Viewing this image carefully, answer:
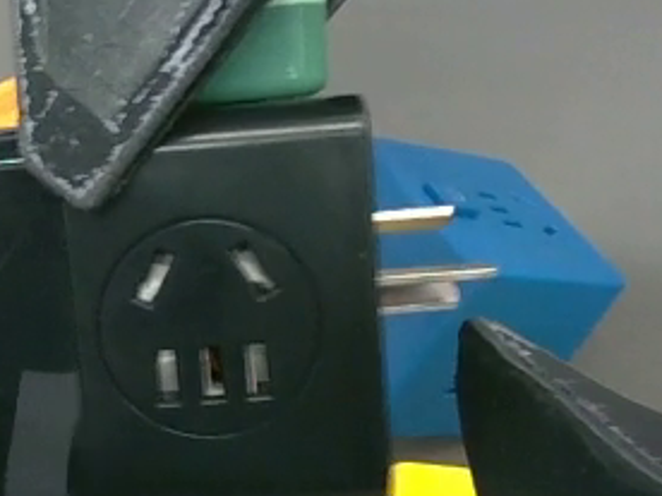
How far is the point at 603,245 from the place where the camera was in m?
0.327

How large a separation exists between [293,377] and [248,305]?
0.012 m

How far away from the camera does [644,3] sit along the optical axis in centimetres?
39.9

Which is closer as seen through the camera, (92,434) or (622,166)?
(92,434)

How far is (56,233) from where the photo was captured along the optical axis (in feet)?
0.407

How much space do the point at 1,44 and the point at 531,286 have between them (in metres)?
0.353

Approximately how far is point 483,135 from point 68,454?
10.51 inches

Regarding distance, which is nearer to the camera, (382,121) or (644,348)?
(644,348)

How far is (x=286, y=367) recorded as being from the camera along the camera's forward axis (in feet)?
0.426

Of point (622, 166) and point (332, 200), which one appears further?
point (622, 166)

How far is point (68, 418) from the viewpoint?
13.0 cm

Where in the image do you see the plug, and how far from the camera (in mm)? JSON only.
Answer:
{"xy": [272, 46], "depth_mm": 126}

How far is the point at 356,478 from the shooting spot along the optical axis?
0.441 feet

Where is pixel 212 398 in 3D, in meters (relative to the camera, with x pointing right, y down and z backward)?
(-0.017, 0.021, -0.131)

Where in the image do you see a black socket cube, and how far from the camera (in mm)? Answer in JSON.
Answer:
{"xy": [171, 310], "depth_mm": 127}

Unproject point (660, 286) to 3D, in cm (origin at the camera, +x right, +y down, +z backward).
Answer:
(10.2, 1.2, -31.3)

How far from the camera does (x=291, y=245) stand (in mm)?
126

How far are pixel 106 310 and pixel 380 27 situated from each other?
0.322 m

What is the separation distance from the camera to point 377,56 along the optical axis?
1.355ft
